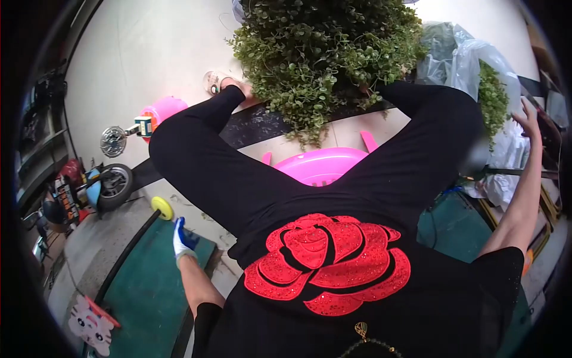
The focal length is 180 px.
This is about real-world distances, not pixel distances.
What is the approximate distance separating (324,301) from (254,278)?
8.6cm

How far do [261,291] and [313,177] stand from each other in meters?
0.34

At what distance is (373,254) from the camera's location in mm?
180

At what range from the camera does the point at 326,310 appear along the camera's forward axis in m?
0.14

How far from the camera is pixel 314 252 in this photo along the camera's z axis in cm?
20.3

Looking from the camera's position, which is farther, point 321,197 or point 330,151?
point 330,151

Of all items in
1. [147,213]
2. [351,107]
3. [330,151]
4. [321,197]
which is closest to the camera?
[321,197]

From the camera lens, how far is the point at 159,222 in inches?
39.24

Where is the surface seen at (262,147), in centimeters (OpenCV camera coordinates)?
(-13.9, -11.7, 75.3)

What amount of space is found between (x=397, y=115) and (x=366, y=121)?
14.0 cm

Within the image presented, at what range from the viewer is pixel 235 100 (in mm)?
502

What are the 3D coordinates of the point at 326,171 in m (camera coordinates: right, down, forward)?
(0.079, -0.009, 0.470)

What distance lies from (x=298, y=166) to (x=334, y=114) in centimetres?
30.8

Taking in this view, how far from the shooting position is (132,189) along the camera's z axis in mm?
928

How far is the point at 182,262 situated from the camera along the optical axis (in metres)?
0.40

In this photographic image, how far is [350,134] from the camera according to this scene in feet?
2.33

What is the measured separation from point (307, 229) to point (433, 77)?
64.2cm

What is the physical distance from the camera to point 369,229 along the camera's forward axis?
0.707ft

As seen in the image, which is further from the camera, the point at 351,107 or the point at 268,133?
the point at 268,133

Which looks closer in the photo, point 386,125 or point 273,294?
point 273,294

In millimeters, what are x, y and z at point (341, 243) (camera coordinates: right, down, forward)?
(55, 82, 206)

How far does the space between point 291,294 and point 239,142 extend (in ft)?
2.23

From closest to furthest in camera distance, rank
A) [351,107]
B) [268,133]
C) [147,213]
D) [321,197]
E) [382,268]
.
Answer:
[382,268]
[321,197]
[351,107]
[268,133]
[147,213]
